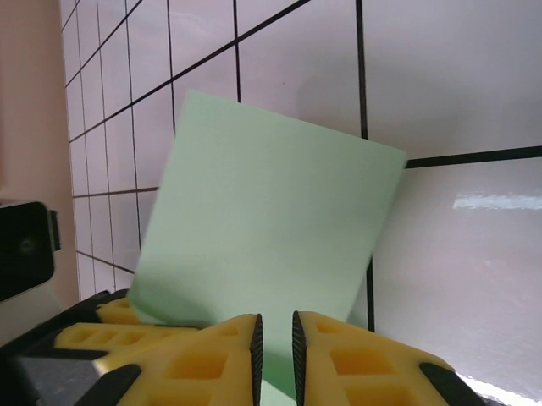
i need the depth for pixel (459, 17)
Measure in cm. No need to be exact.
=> 13
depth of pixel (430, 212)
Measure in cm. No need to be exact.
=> 15
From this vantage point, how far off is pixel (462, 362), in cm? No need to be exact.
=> 14
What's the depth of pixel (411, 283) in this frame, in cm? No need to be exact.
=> 16
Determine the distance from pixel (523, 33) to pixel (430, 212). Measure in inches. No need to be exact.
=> 3
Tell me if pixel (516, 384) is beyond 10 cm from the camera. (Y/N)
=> Y
